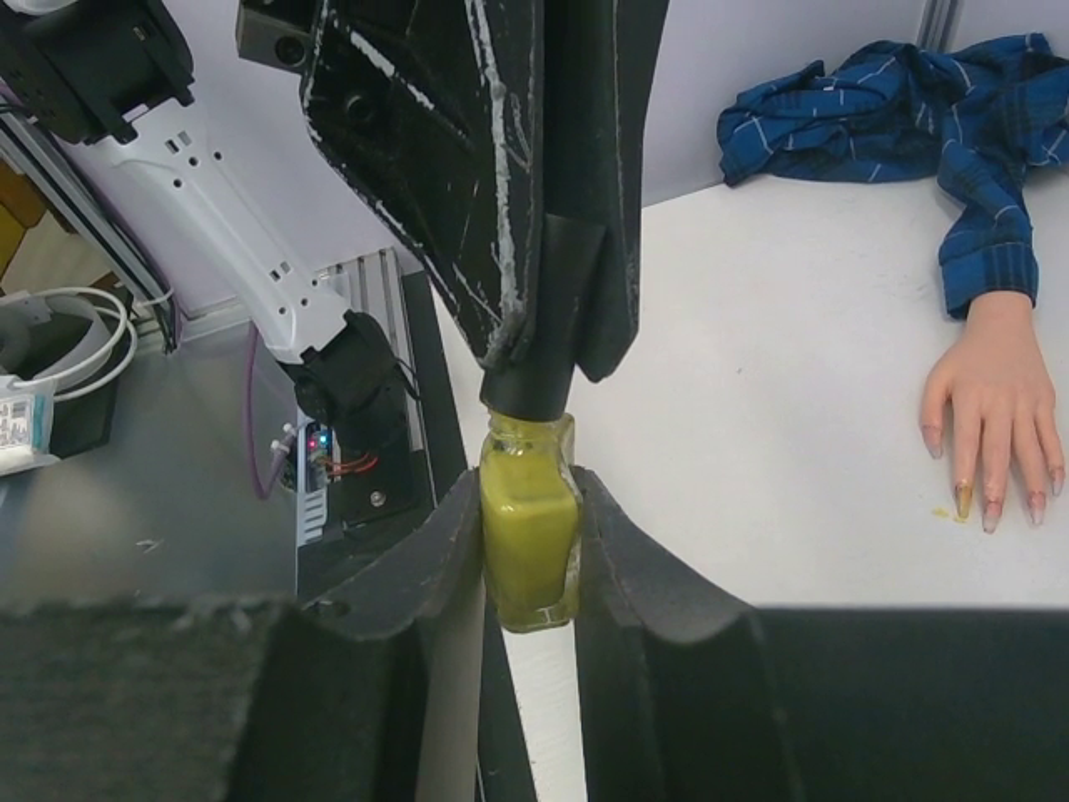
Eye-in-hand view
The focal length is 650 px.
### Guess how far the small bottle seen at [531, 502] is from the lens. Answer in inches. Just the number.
4.5

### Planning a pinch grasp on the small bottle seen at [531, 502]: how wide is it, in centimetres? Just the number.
1.7

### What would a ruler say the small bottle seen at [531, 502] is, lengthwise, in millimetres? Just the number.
39

